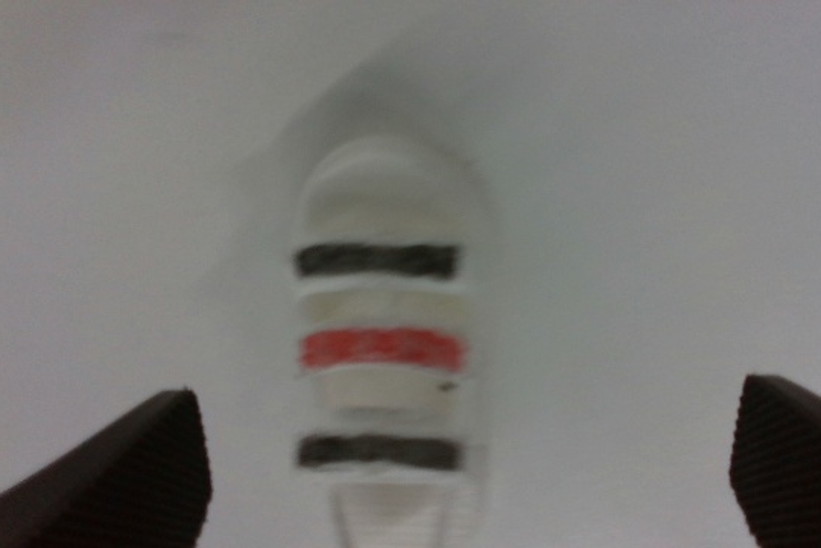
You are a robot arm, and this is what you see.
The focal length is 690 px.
The axial distance from the jaws to the shoe at pixel <380, 350> is 4.6 cm.
The left-right offset of the shoe at pixel <380, 350> with respect to the end effector is 2.2 cm to the left.
